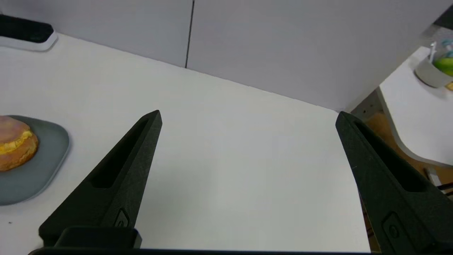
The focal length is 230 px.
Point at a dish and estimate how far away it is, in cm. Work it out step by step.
Position in the image: (39, 170)
Edge pixels: (27, 199), (42, 120)
Apparent size = √((42 − 27)² + (199 − 120)²) = 80 px
Physical size ≈ 12.7 cm
Depth = focal length × physical size ÷ apparent size = 230 × 12.7 ÷ 80 = 36.5 cm
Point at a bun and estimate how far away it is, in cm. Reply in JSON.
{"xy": [14, 143], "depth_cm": 31.6}
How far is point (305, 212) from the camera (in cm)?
41.1
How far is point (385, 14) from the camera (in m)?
0.390
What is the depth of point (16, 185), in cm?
32.4
